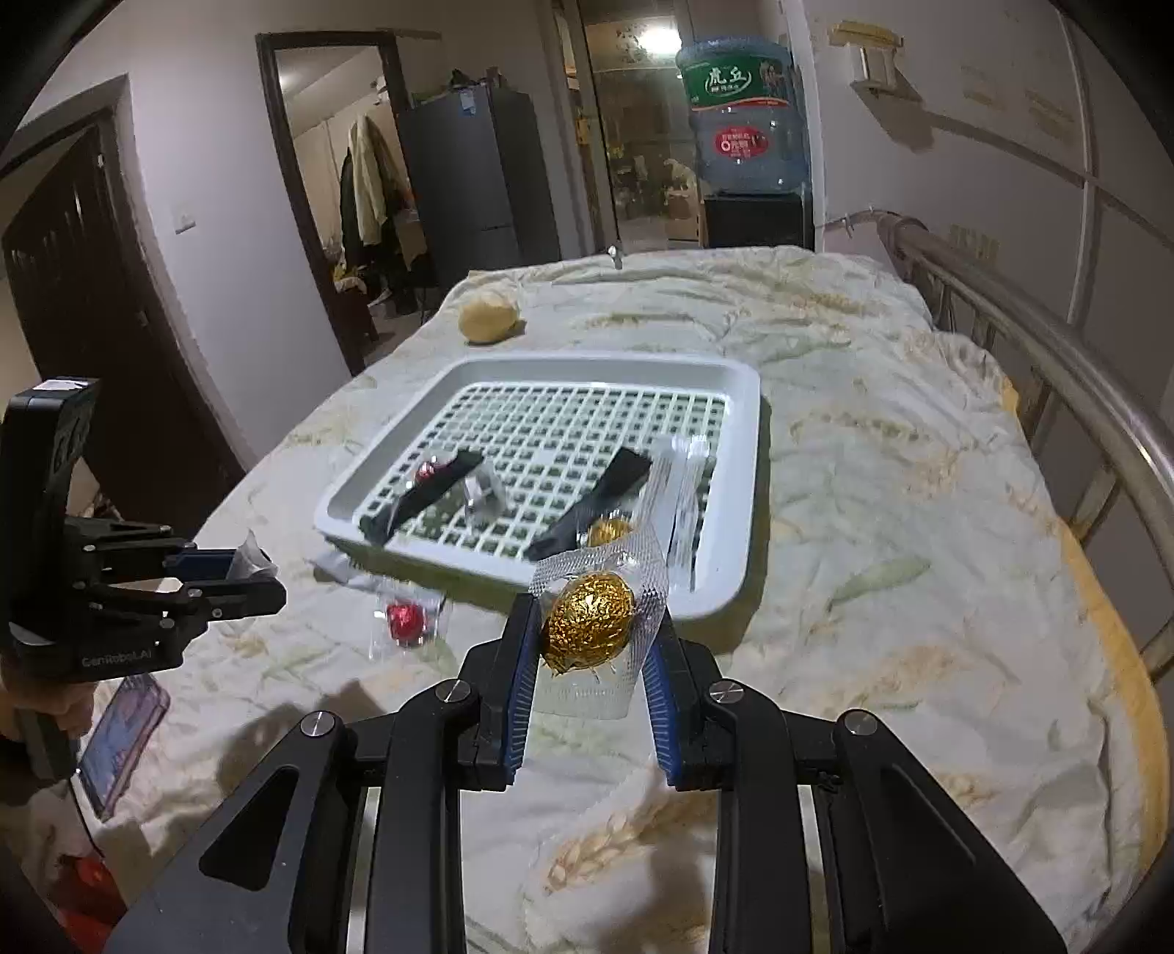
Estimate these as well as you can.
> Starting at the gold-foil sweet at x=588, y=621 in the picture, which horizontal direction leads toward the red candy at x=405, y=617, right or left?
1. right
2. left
2
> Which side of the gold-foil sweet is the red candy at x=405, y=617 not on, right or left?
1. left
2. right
2
